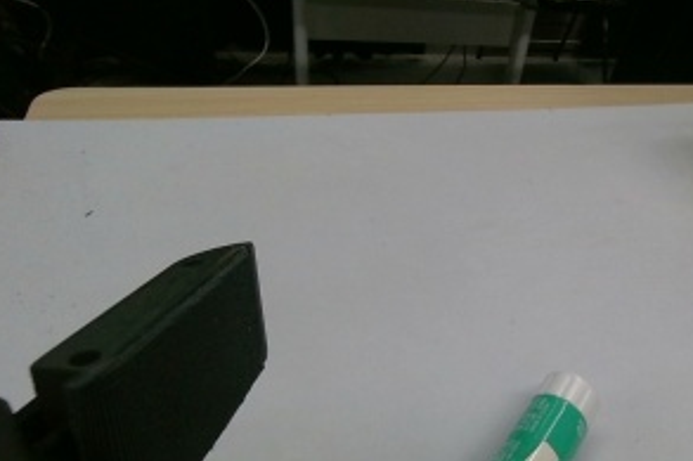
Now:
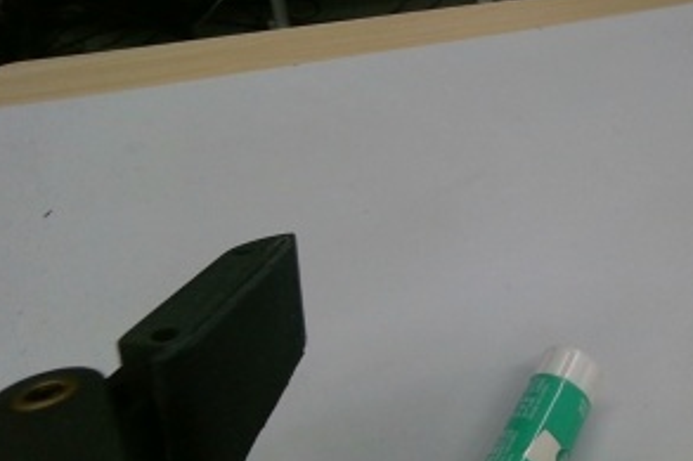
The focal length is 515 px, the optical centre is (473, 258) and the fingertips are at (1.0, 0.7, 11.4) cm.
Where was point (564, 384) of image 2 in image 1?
[565, 404]
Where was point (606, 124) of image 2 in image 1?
[608, 193]
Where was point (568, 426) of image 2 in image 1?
[567, 443]
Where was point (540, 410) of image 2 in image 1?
[541, 424]
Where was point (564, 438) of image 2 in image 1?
[562, 453]
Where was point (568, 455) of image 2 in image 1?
out of view
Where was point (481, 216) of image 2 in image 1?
[489, 259]
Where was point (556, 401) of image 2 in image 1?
[558, 418]
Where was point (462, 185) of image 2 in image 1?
[473, 232]
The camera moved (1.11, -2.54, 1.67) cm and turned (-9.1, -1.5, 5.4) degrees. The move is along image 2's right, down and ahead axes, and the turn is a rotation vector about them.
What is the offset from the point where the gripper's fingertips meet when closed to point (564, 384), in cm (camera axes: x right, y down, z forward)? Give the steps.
Same point in image 1: (565, 404)
Lens distortion: small
Corrected for the turn = (565, 404) rotated by (9.1, 1.5, -5.4) degrees = (585, 310)
Parallax in y = 310 − 384 = -74 px
Pixels from centre = 310 − 258 = 52 px
Depth = (focal length × move down − pixels from centre × move ahead) / parallax = (515 × (-2.54) − 52 × 1.67) / (-74) = (-1308.1 − 86.84) / (-74) = -1394.94 / (-74) = 18.9 cm
Right of the camera = (x − centre x) × depth / focal length = (564 − 473) × 18.9 / 515 = 3.3 cm
Down from the camera = (y − centre y) × depth / focal length = (384 − 258) × 18.9 / 515 = 4.6 cm
From the fingertips = (right, down, depth) − fingertips = (3.3, 4.6, 18.9) − (1.0, 0.7, 11.4) = (2.3, 3.9, 7.5) cm
Is that point where the fingertips would close? no
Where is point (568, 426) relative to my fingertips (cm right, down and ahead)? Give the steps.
Same point in image 1: (567, 443)
Lens distortion: small
Corrected for the turn = (567, 443) rotated by (9.1, 1.5, -5.4) degrees = (589, 346)
Parallax in y = 346 − 426 = -80 px
Pixels from centre = 346 − 258 = 88 px
Depth = (focal length × move down − pixels from centre × move ahead) / parallax = (515 × (-2.54) − 88 × 1.67) / (-80) = (-1308.1 − 146.96) / (-80) = -1455.06 / (-80) = 18.2 cm
Right of the camera = (x − centre x) × depth / focal length = (568 − 473) × 18.2 / 515 = 3.4 cm
Down from the camera = (y − centre y) × depth / focal length = (426 − 258) × 18.2 / 515 = 5.9 cm
From the fingertips = (right, down, depth) − fingertips = (3.4, 5.9, 18.2) − (1.0, 0.7, 11.4) = (2.4, 5.2, 6.8) cm
Is that point where the fingertips would close? no
